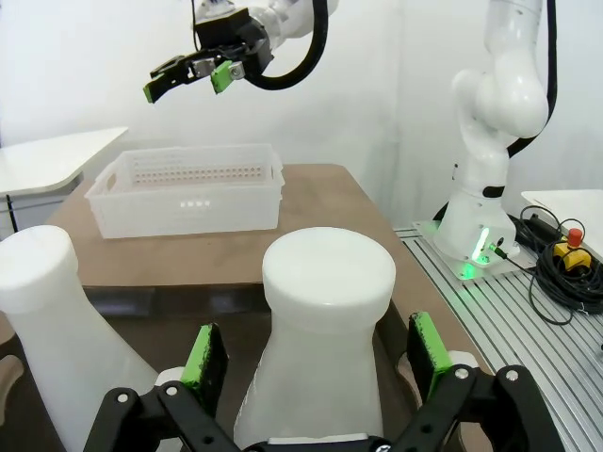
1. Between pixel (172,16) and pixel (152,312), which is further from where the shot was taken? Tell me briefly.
Between pixel (172,16) and pixel (152,312), the one that lies farther from the camera is pixel (172,16).
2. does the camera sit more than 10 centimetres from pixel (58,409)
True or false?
True
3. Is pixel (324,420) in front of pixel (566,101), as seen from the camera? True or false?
True
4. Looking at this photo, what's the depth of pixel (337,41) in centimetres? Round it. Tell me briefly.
Pixel (337,41) has a depth from the camera of 130 centimetres.
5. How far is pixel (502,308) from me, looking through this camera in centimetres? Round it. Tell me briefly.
Looking through the camera, pixel (502,308) is about 59 centimetres away.
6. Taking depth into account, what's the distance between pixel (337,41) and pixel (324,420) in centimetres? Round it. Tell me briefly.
Pixel (337,41) and pixel (324,420) sit about 148 centimetres from each other.
